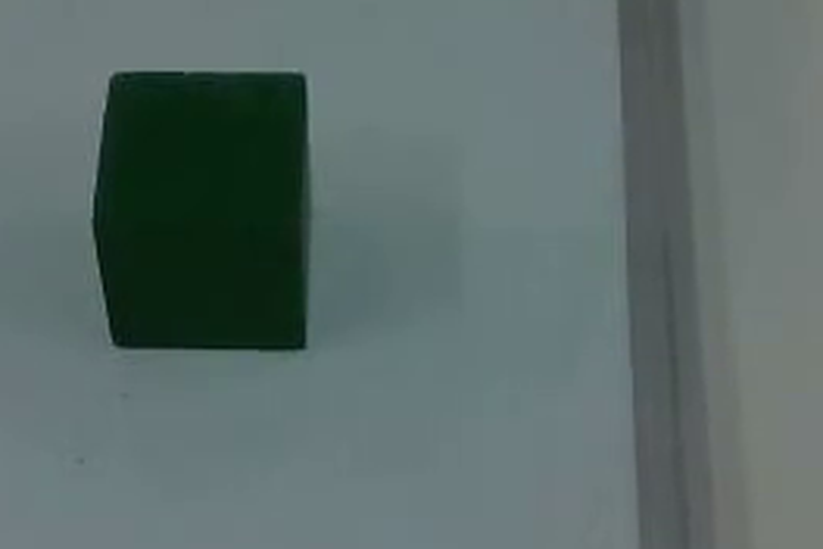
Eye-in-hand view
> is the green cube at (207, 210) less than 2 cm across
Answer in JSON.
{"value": false}
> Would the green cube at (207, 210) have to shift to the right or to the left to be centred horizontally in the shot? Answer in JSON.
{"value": "right"}
